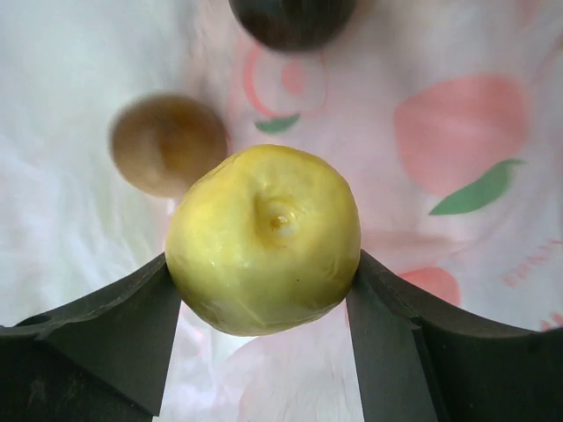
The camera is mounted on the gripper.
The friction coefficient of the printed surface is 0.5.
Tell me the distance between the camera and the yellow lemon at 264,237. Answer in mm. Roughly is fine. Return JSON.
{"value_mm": 101}
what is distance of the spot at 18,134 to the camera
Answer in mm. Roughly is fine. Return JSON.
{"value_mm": 385}
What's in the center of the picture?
A round yellow fruit
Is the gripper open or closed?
Partly open, around an object
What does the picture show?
A black two-fingered gripper holds a round yellow fruit above a pale surface with pink fruit prints and green leaves, with a brown round object and a dark round one nearby.
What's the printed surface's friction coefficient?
The printed surface's friction coefficient is 0.5.
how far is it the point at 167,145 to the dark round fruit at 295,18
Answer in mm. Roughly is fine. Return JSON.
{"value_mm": 104}
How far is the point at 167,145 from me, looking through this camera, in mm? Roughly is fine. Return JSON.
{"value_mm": 210}
